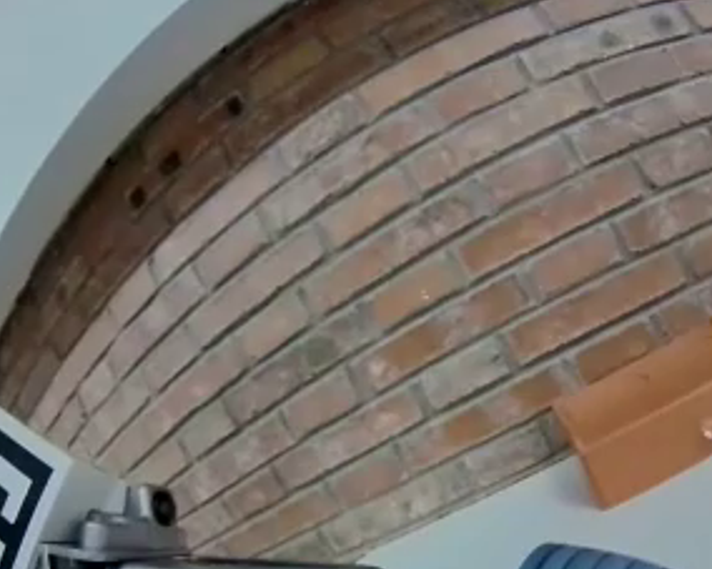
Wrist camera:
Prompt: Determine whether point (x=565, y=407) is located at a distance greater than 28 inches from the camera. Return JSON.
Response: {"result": false}

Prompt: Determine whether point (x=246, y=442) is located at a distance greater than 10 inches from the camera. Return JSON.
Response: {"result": true}

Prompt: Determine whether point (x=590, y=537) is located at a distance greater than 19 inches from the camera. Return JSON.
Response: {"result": false}

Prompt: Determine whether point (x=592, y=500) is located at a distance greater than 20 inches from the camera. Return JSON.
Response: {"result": false}

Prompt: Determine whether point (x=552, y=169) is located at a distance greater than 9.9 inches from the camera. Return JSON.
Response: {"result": true}

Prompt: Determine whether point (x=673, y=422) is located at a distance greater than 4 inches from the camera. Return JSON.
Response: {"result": true}

